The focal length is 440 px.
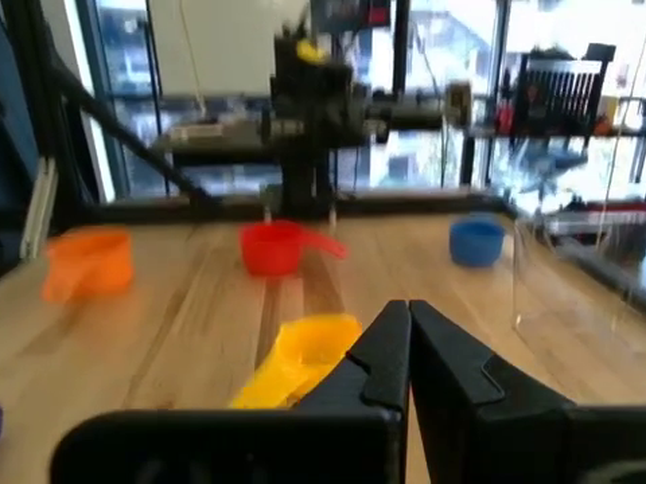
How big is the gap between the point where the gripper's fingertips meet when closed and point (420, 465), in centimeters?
22.4

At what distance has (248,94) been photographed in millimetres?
2857

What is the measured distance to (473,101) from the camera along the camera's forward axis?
9.059 ft

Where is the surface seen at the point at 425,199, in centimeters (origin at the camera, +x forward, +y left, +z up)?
(78.8, -19.0, 7.8)

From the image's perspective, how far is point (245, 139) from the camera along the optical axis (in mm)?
1155

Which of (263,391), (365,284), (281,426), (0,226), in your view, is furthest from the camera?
(0,226)

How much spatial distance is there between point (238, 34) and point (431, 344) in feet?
9.90

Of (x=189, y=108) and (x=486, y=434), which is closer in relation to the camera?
(x=486, y=434)

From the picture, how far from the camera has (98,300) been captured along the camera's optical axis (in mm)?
509

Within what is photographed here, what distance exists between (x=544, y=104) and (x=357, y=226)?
189.9 centimetres

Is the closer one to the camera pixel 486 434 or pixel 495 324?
pixel 486 434

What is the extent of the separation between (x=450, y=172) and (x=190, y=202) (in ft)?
7.71

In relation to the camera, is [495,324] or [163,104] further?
[163,104]

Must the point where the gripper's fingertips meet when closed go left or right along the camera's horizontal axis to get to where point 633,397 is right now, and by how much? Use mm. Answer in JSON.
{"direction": "right", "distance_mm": 230}

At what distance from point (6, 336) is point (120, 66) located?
116.59 inches

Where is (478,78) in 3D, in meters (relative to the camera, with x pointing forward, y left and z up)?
(2.850, -1.052, 1.108)

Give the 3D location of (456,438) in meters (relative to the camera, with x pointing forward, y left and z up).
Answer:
(0.066, -0.021, -0.031)

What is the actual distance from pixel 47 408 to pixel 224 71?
9.113 feet

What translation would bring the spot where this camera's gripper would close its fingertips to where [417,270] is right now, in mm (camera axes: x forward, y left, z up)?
(454, -102, -19)

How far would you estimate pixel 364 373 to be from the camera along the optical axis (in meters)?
0.07

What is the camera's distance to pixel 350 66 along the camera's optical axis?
0.57 metres

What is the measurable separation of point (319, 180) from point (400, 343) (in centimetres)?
68.4

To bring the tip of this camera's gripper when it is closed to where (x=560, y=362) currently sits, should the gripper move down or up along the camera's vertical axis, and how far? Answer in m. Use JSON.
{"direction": "down", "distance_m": 0.091}

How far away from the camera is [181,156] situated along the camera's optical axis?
3.634ft

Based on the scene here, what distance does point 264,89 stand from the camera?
283.8 cm

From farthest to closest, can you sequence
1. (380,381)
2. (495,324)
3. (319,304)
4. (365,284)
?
(365,284) → (319,304) → (495,324) → (380,381)

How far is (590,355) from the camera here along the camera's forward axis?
381 mm
